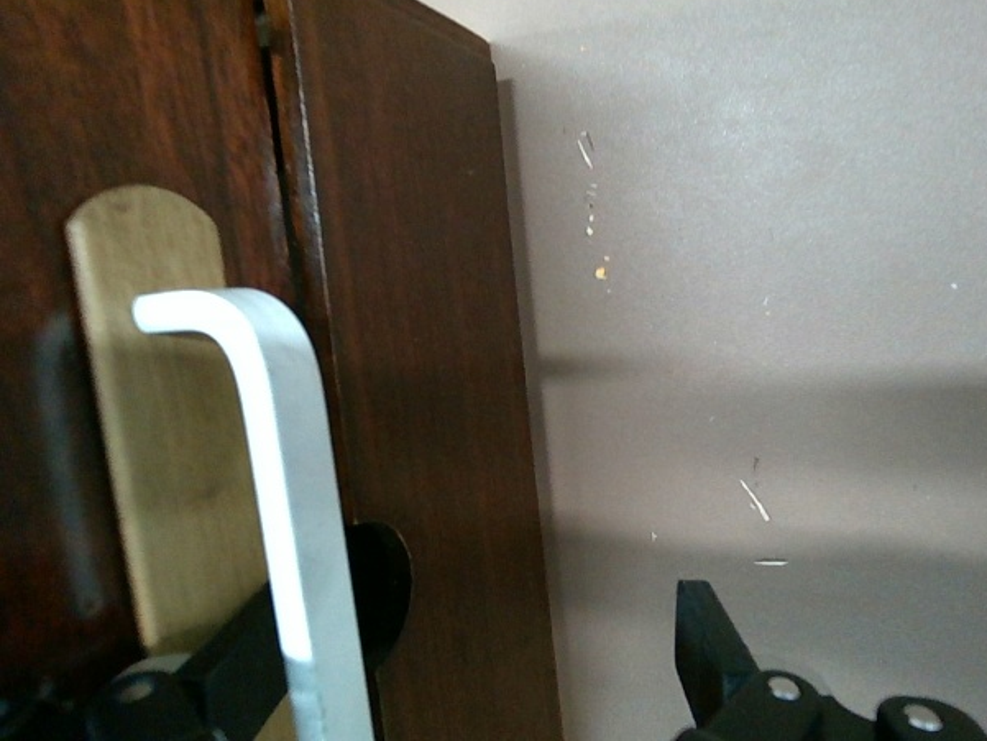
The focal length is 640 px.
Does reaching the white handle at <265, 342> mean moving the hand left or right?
From what I can see, left.
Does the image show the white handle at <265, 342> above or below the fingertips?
In the image, the white handle at <265, 342> is above the fingertips.
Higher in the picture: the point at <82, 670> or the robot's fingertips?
The robot's fingertips are higher in the picture.
